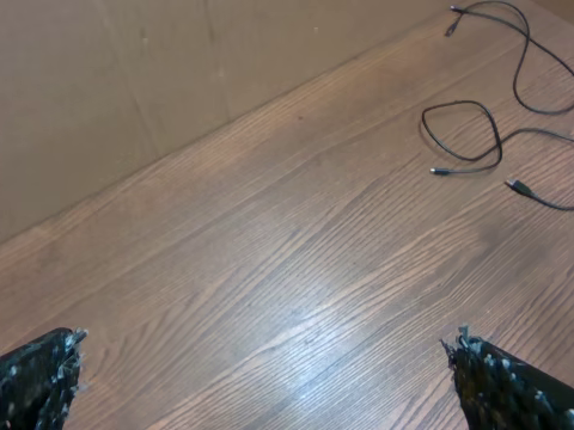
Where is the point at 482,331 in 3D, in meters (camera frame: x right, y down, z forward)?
(0.273, 0.163, 0.550)

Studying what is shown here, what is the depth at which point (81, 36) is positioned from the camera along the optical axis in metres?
0.463

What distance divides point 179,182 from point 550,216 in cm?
61.4

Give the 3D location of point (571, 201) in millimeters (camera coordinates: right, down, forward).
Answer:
(463, -23, 647)

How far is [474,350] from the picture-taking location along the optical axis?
89mm

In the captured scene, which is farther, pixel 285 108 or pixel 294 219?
pixel 285 108

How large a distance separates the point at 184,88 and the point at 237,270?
302mm

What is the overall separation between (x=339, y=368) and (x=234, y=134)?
1.443 feet

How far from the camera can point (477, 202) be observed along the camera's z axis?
64.7 centimetres

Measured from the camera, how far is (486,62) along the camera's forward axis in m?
0.800

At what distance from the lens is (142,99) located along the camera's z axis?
22.98 inches

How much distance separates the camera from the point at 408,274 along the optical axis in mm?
590

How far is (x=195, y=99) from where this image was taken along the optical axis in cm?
64.7

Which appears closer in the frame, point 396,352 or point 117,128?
point 396,352

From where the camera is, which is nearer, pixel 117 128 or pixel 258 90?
pixel 117 128

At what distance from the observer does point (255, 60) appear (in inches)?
26.01

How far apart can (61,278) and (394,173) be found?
569mm
